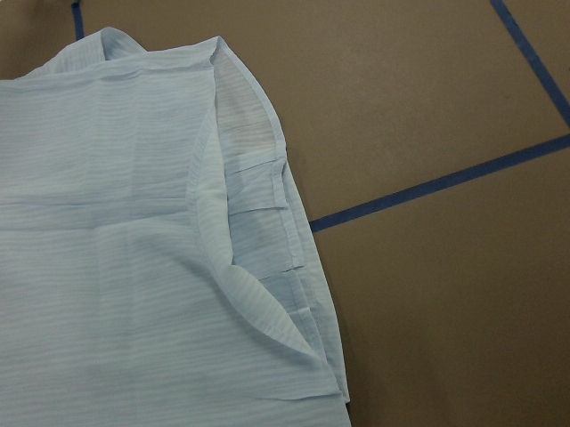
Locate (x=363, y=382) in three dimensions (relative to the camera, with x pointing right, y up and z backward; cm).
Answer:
(5.4, -11.8, -28.6)

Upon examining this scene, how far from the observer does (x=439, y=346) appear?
0.284 m

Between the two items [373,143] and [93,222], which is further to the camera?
[93,222]

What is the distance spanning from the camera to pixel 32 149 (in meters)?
0.416

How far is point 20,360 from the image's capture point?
1.086 feet

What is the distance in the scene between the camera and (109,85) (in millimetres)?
423

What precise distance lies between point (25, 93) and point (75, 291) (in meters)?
0.243

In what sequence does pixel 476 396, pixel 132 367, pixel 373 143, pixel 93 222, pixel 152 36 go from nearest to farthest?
pixel 476 396 < pixel 132 367 < pixel 373 143 < pixel 93 222 < pixel 152 36

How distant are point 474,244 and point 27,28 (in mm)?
531

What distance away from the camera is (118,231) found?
0.358 meters

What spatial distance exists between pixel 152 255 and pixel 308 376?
160 mm

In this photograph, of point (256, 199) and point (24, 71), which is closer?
point (256, 199)

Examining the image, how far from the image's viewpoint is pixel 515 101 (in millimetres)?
331

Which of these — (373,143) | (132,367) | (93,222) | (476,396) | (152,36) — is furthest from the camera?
(152,36)

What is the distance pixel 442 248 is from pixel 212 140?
218mm

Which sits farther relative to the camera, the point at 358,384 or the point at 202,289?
the point at 202,289

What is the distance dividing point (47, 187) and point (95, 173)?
0.169 ft

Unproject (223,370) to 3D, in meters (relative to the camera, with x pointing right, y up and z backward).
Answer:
(-0.047, -0.117, -0.304)

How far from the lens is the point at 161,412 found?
30.1 centimetres

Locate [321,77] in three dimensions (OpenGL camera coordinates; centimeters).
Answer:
(3.3, 12.3, -37.5)

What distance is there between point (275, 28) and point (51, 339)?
343mm

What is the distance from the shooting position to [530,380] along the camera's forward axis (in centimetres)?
26.7

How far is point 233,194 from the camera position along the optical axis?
1.156ft
